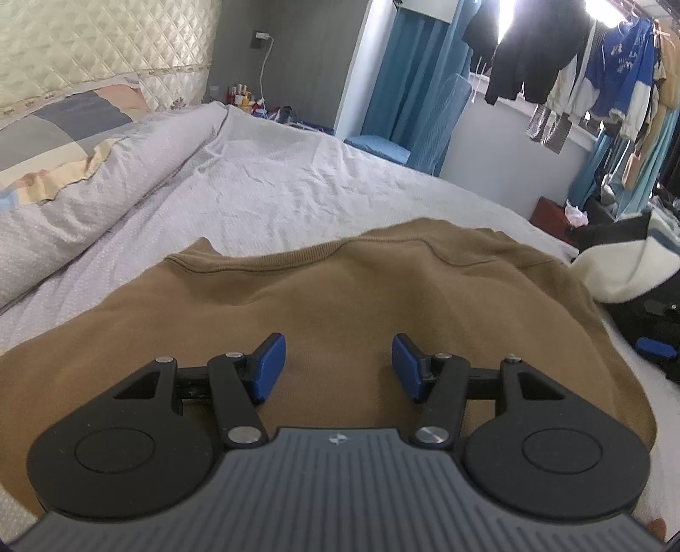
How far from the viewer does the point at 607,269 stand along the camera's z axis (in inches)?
18.16

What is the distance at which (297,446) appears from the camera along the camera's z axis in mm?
60

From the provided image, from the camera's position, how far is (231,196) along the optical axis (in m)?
0.51

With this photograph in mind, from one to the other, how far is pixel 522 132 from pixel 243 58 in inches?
76.38

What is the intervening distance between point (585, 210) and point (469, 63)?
1.35m

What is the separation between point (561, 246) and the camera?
0.73 meters

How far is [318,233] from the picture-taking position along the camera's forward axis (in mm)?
478

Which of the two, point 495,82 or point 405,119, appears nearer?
point 495,82

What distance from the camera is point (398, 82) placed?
1.93 m

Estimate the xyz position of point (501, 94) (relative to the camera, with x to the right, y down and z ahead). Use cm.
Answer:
(71.2, -76.2, 111.2)

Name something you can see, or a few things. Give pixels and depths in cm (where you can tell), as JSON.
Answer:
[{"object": "bed", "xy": [298, 183], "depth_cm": 60.8}, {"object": "cream-and-black garment", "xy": [625, 268]}, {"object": "sweatshirt", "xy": [349, 306]}]

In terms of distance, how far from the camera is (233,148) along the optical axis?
25.50 inches

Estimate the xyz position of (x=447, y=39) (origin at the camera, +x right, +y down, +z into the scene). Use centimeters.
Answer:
(72.4, -152.6, 163.1)

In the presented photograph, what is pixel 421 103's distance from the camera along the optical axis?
76.69 inches

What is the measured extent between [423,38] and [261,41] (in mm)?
1184

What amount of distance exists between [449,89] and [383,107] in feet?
2.71

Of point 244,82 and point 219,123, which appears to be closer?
point 219,123

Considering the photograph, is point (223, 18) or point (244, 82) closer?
point (223, 18)
